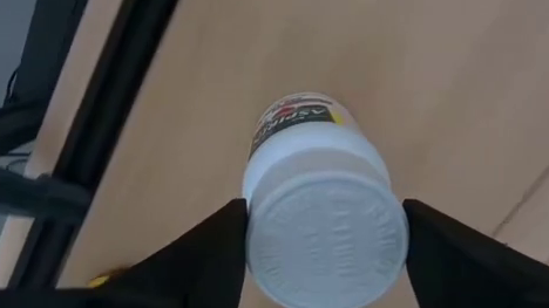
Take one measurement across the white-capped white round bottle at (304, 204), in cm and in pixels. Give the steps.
Physical size: about 3.6 cm
Edge pixels: (248, 208), (396, 198)
Apparent size = sqrt((396 - 248)^2 + (208 - 198)^2) = 148 px
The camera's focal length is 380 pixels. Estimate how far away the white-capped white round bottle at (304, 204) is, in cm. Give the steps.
Depth = focal length * physical size / apparent size = 380 * 3.6 / 148 = 9.2 cm
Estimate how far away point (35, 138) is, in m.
0.238
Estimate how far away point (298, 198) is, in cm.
9.0
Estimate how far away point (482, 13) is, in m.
0.167
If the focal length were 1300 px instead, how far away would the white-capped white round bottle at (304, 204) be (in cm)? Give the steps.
Depth = focal length * physical size / apparent size = 1300 * 3.6 / 148 = 31.6 cm
